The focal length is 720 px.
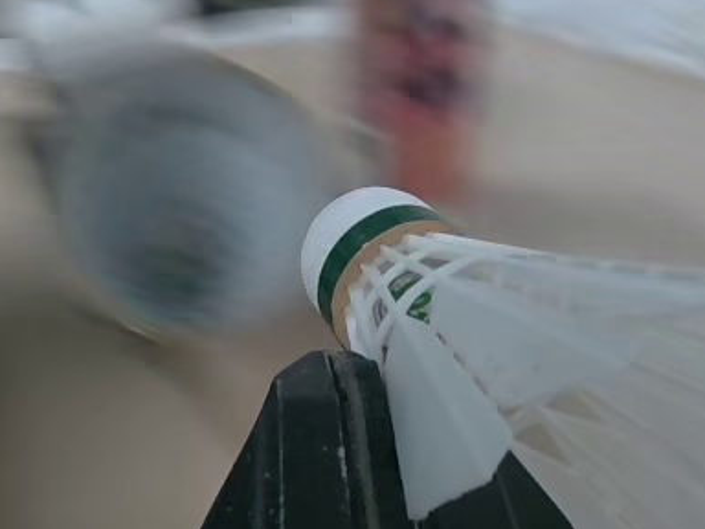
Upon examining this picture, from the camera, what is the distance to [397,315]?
94 millimetres

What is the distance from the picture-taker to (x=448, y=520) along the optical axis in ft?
0.202

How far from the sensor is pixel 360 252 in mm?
111

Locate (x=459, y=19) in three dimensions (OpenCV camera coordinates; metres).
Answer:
(0.049, -0.114, 0.348)

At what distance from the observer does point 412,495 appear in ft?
0.213

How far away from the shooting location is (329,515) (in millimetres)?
60

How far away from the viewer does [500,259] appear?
10.5cm

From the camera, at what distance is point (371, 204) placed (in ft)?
0.399

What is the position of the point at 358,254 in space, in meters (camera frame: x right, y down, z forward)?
(0.001, -0.001, 0.111)

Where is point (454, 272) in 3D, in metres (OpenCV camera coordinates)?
(0.014, 0.001, 0.100)

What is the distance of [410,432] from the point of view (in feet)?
0.232

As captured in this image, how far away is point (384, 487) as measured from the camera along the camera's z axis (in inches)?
2.52
